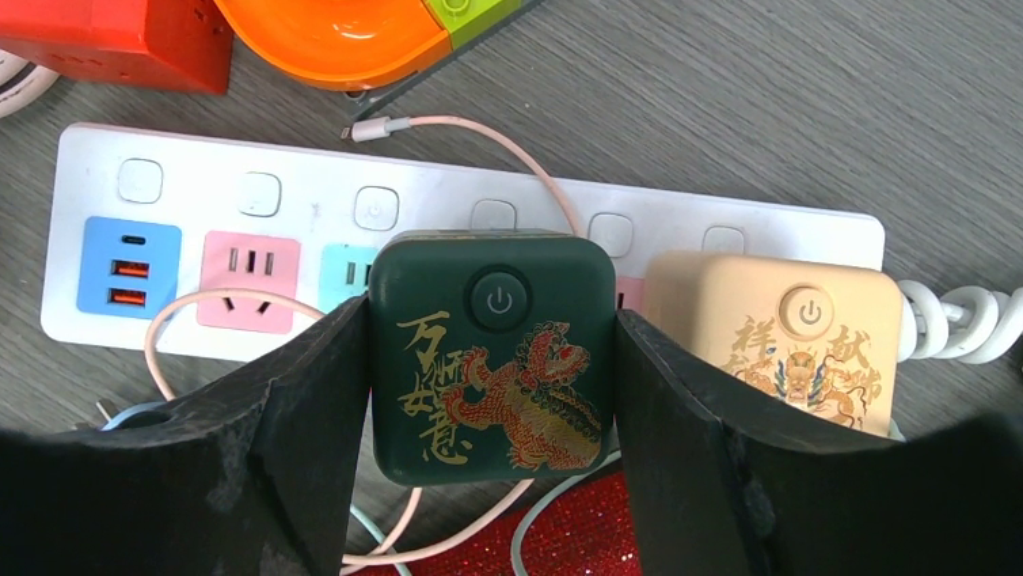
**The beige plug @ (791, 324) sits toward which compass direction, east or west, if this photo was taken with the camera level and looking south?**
west

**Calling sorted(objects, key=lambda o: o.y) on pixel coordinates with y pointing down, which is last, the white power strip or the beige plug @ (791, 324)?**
the beige plug

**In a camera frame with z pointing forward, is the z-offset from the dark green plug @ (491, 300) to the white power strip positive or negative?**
positive

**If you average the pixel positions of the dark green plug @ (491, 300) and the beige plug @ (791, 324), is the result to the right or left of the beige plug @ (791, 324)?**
left

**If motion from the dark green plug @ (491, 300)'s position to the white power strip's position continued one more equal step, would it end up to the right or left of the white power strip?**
left

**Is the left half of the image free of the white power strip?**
no

